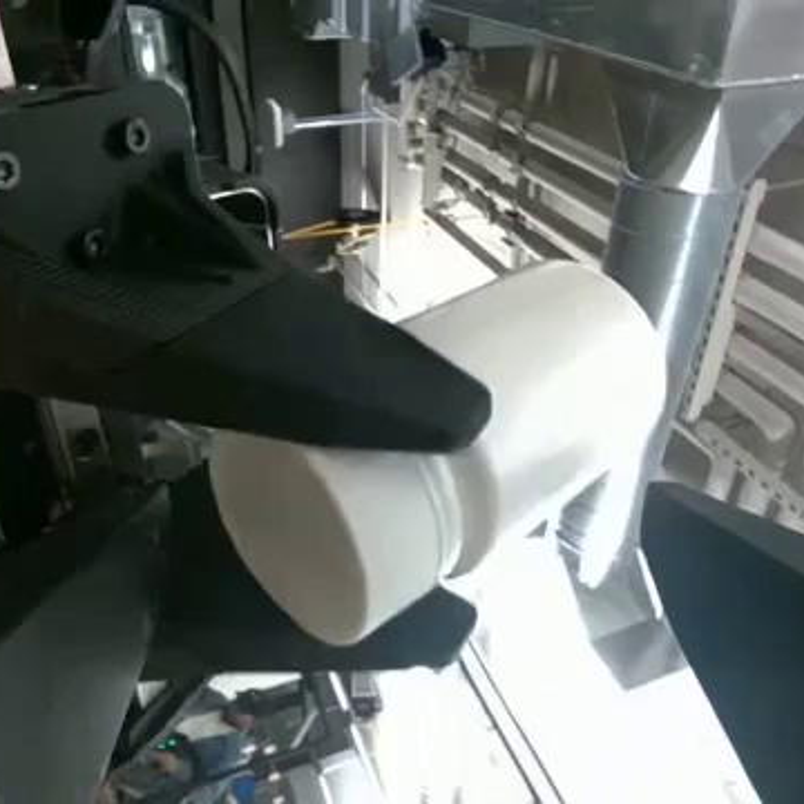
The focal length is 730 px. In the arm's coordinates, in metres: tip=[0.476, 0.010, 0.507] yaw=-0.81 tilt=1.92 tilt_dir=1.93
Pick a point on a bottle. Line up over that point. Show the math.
Bottle: pixel (353, 523)
Going straight down, the gripper lands at: (429, 521)
Error right in the image ≈ 0.006 m, after correcting for the viewing angle (in raw pixels, the point is left of the landing spot)
Error up in the image ≈ -0.013 m
Image right, in the arm's axes = (cos(yaw), sin(yaw)) = (cos(-0.81), sin(-0.81)) = (0.689, -0.724)
Image up, in the arm's axes = (-sin(yaw), cos(yaw)) = (0.724, 0.689)
Move = error right · image right + error up · image up = 0.006 · (0.689, -0.724) + (-0.013) · (0.724, 0.689) = (-0.005, -0.013) m
Goal = tip + move = (0.476, 0.010) + (-0.005, -0.013) = (0.471, -0.003) m
Distance to move = √((-0.005)² + (-0.013)²) = 0.014 m
Lined up to begin with (within 0.02 m)? 0.014 < 0.02, so yes
